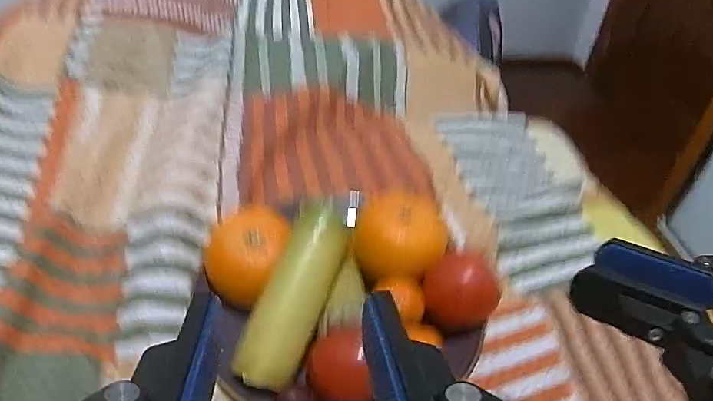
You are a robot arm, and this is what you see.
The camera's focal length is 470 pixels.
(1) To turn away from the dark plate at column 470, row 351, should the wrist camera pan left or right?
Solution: left
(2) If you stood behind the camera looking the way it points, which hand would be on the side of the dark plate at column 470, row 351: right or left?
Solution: right
